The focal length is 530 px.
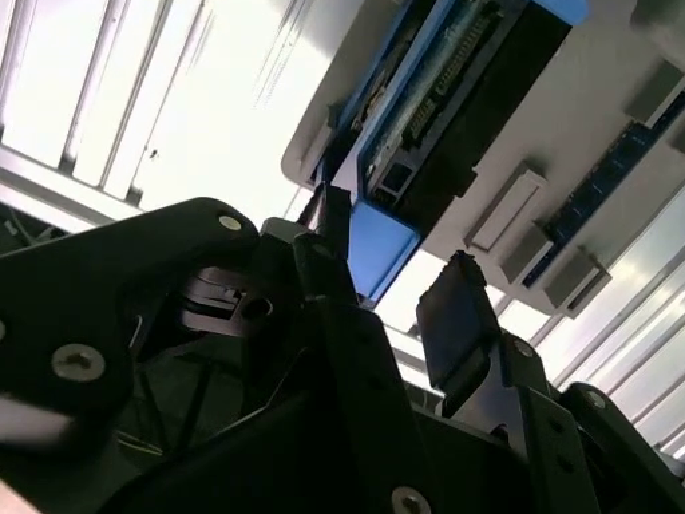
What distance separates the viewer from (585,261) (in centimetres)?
31.7

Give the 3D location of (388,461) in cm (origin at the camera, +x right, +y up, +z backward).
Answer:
(0.6, -2.6, -6.7)

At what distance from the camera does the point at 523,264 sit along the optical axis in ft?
1.016

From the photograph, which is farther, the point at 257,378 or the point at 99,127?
the point at 99,127

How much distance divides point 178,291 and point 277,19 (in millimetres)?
216

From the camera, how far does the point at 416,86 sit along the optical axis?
15.7 centimetres

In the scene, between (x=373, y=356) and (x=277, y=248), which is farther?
(x=277, y=248)

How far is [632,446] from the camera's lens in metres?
0.102

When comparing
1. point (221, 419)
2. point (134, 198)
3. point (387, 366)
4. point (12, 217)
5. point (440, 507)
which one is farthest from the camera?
point (221, 419)

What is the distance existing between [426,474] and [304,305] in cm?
4.0

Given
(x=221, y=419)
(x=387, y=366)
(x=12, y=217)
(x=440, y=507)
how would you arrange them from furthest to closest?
(x=221, y=419)
(x=12, y=217)
(x=387, y=366)
(x=440, y=507)

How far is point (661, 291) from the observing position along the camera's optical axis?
0.349m

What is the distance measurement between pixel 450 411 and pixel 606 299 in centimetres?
27.8

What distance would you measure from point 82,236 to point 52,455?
36 mm

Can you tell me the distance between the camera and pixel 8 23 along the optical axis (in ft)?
0.906

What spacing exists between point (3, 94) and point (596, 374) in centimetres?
41.9

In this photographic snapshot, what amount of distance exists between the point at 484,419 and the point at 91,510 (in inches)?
2.86

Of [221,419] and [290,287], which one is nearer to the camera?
[290,287]

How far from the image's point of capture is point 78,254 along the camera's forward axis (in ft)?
0.266

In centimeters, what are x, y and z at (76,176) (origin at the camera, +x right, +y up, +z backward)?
(-15.5, 4.7, -31.4)

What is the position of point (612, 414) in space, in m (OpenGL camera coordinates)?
(0.058, -0.034, -0.111)

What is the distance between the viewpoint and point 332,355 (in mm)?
81

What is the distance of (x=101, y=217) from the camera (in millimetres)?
327
